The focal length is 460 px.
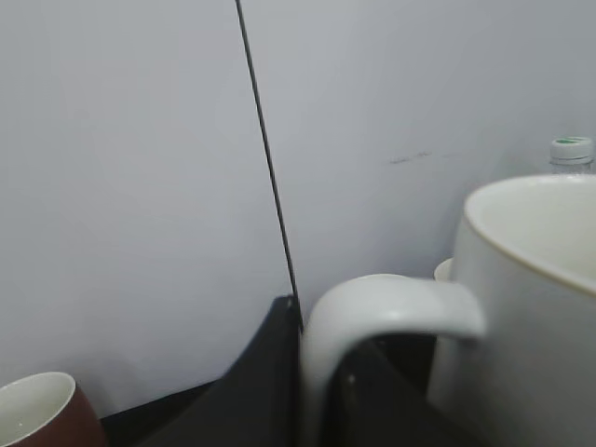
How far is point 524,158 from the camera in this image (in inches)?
19.85

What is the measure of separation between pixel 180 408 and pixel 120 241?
16.3cm

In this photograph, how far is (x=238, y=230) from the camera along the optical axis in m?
0.433

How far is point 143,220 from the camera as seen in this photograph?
1.331 feet

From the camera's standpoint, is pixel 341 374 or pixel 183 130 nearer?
pixel 341 374

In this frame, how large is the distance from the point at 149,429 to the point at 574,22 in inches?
22.57

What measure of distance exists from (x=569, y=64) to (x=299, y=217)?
13.07 inches

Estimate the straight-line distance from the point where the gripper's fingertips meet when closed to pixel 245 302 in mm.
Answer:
341

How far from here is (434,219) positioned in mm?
492

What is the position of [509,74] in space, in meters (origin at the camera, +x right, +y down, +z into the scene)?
(0.217, -0.137, 0.474)

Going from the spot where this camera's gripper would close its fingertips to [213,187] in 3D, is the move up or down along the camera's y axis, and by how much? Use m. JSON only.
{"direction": "up", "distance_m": 0.050}

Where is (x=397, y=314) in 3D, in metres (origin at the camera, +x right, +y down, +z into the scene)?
(0.018, 0.019, 0.083)

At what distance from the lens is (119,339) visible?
42.5cm

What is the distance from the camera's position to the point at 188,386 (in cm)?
45.4

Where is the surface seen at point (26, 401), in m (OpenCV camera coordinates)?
(-0.211, 0.151, 0.359)

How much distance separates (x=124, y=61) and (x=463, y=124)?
32.8 cm

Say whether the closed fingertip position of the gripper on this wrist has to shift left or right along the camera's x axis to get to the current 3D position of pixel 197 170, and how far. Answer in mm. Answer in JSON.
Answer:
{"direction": "left", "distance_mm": 92}

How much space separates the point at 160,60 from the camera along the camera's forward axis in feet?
1.240

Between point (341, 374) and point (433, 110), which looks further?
point (433, 110)

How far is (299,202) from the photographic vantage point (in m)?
0.444

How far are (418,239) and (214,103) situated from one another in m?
0.255

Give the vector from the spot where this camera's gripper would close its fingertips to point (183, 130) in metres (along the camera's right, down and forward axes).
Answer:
(-0.101, -0.098, 0.276)

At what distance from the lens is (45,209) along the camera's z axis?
0.381 m

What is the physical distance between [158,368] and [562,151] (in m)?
0.420

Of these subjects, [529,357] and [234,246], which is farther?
[234,246]
